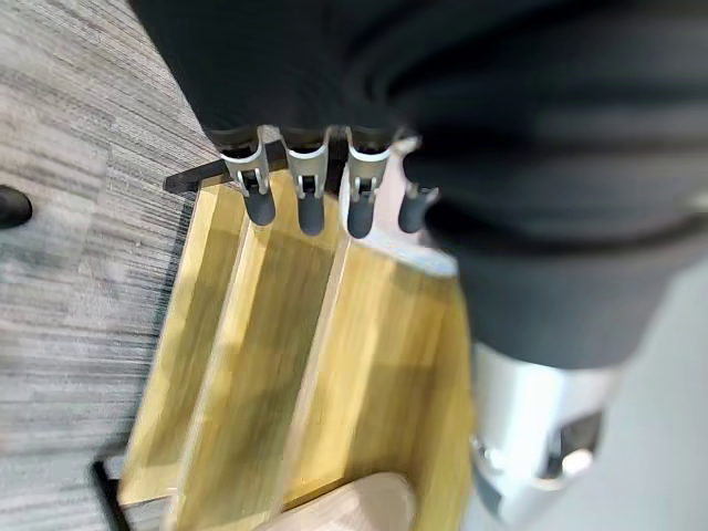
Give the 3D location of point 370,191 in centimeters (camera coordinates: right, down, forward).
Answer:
(0.3, -4.0, 14.6)

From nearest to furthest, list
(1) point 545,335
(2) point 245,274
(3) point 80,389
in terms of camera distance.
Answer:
(1) point 545,335 → (2) point 245,274 → (3) point 80,389

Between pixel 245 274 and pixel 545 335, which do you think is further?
pixel 245 274

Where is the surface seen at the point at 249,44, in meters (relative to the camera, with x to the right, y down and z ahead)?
(-0.019, -0.041, 0.058)

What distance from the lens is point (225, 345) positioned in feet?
1.368

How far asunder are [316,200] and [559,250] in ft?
0.446

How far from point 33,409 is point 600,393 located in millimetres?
706

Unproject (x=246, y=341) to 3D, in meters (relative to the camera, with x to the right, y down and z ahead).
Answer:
(-0.145, 0.069, 0.429)

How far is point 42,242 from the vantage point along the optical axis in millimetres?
483

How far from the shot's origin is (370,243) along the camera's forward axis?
1.008ft

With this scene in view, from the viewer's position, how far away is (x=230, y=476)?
0.435m

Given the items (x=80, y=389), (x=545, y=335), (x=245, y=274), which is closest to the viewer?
(x=545, y=335)

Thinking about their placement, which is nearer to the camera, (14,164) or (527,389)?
(527,389)

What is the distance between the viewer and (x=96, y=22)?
0.487m

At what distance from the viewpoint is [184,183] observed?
53.7cm

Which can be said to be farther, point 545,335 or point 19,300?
point 19,300

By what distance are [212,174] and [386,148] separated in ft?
1.392

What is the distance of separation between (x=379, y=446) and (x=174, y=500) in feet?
0.841

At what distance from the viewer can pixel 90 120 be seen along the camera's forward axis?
499 mm

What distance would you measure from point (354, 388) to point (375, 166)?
0.873 feet

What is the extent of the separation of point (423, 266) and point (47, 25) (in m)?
0.601

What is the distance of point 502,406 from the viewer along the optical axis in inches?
2.61

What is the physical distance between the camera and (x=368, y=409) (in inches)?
14.59
